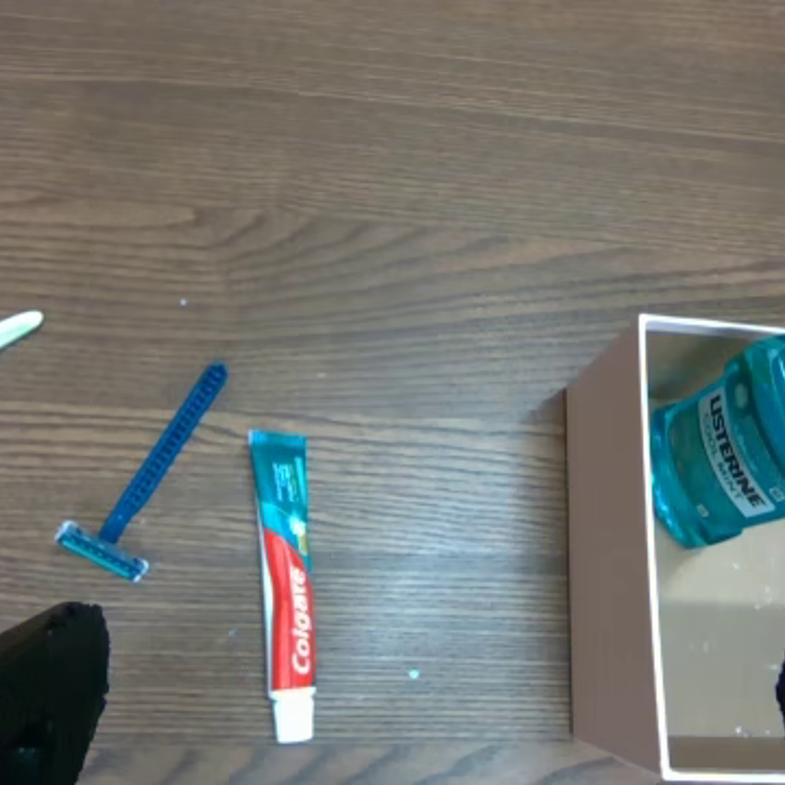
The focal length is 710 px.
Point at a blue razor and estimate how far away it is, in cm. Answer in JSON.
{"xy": [97, 546], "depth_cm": 33.5}
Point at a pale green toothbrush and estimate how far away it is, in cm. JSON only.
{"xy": [5, 334], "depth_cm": 36.3}
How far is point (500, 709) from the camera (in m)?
0.347
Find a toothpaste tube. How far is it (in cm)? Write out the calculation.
Pixel: (275, 448)
Endpoints: (276, 435), (293, 742)
Size in the image = √((293 - 276)² + (742 - 435)²) = 307 px
True size ≈ 14.3 cm
Depth = focal length × true size / size in the image = 710 × 14.3 / 307 = 33.1 cm
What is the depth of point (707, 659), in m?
0.369
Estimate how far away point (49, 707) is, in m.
0.082
